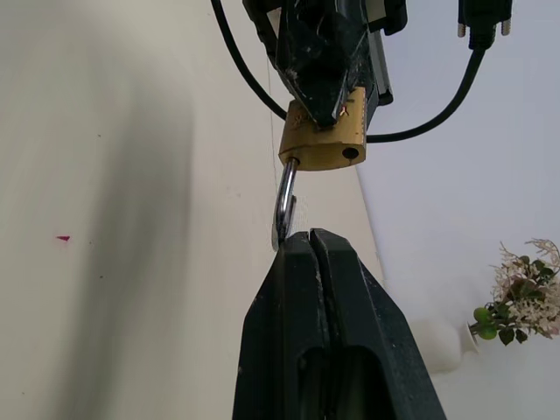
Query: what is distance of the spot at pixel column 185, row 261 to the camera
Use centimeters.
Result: Maybe 27.7 centimeters.
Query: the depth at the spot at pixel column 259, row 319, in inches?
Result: The spot at pixel column 259, row 319 sits about 2.7 inches away.
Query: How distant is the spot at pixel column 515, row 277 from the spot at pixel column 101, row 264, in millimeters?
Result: roughly 569 millimeters
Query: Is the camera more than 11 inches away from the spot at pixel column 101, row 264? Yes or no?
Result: No
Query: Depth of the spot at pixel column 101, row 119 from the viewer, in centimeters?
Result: 26.1 centimeters, roughly.
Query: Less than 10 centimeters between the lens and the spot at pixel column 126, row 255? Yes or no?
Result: No
